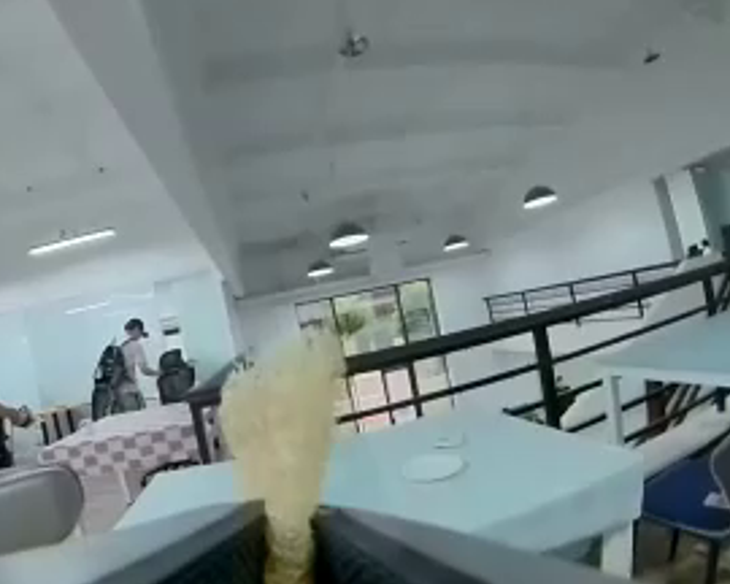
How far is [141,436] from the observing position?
6.558 ft

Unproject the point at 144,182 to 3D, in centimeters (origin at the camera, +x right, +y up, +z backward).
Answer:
(-288.2, 150.4, -485.0)

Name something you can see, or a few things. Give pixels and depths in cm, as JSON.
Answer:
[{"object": "small disc", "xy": [433, 466], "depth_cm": 99.9}]

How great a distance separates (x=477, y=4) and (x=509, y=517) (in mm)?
4087

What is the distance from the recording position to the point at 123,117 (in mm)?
1431

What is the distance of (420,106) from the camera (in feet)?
16.276

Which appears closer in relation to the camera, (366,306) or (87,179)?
(87,179)

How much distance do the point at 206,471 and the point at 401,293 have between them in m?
6.556

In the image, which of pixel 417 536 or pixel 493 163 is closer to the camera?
pixel 417 536

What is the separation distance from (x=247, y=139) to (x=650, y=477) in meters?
4.896

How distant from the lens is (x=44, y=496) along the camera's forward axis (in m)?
0.101

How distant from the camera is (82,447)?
6.234ft

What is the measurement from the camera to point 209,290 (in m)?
5.673

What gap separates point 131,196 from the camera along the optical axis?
4980mm

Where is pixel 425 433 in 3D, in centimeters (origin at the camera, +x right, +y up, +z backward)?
(20.4, -45.7, -128.5)

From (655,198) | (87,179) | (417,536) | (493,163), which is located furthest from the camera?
(493,163)

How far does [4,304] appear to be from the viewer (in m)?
4.524

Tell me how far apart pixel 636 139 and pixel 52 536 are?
22.490 feet
